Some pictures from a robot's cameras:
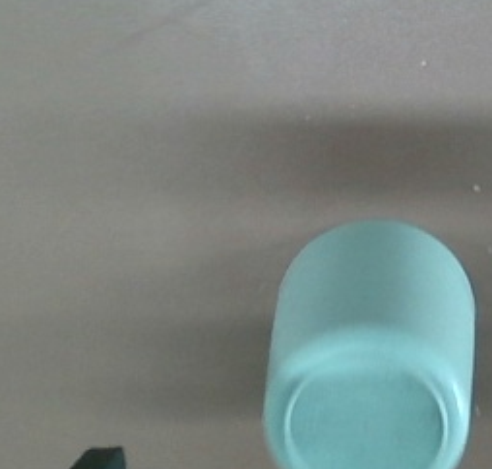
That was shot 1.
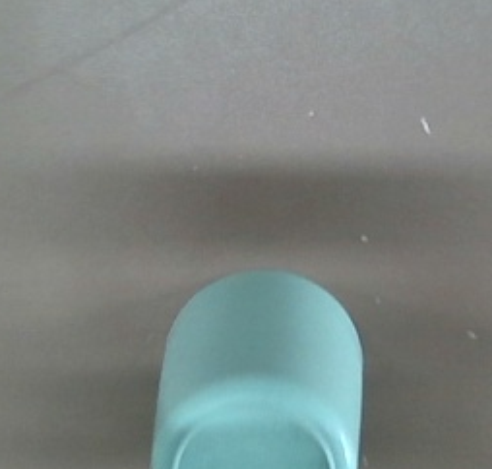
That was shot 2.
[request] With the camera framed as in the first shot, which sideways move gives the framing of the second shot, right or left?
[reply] Right.
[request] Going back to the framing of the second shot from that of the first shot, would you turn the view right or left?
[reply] Right.
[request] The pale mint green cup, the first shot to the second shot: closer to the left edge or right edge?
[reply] Left edge.
